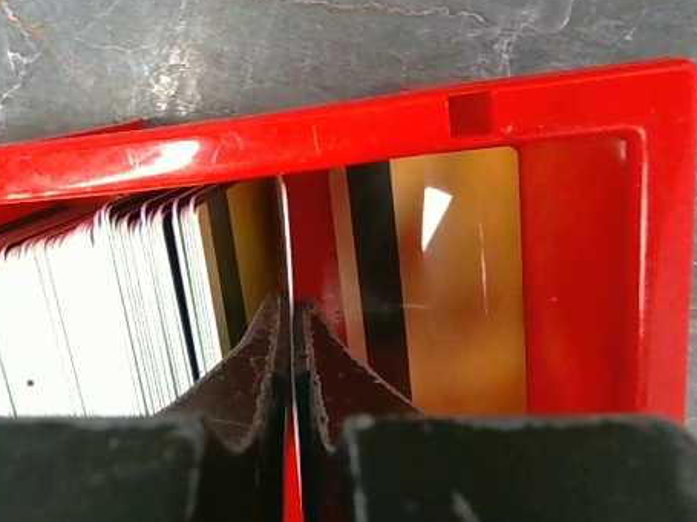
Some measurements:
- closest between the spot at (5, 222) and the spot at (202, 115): The spot at (5, 222)
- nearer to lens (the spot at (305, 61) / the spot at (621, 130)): The spot at (621, 130)
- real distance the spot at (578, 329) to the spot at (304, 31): 107mm
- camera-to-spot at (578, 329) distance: 148mm
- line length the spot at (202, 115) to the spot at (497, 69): 86mm
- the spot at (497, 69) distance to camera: 170mm
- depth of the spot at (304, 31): 168mm
